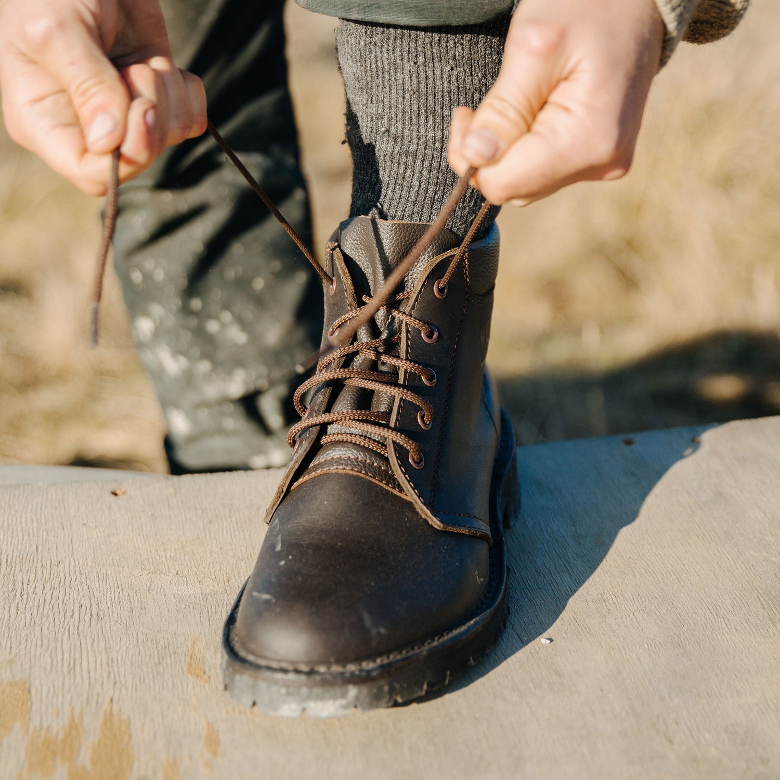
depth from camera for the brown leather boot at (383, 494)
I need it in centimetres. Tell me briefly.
Maybe 48.5 cm.
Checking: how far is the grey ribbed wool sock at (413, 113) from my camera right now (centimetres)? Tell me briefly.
Roughly 53.8 cm from the viewpoint.
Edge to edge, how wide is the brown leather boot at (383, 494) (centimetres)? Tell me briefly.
Close to 9.8 cm.
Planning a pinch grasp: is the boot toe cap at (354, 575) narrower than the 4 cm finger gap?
no
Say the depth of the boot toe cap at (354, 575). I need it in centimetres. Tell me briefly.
45.6 cm.
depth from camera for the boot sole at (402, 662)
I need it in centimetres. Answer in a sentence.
It's 44.6 cm away.
